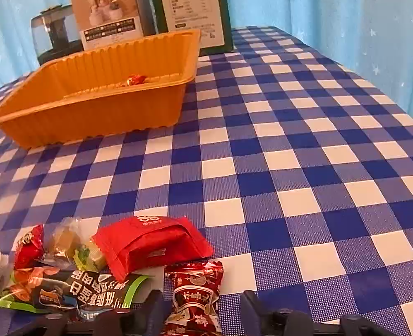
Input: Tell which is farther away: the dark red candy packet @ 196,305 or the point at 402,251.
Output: the point at 402,251
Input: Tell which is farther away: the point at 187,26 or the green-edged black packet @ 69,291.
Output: the point at 187,26
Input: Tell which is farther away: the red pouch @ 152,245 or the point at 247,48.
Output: the point at 247,48
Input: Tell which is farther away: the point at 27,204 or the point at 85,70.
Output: the point at 85,70
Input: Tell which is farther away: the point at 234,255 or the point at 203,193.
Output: the point at 203,193
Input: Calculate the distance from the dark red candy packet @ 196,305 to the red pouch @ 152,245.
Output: approx. 4.9 cm
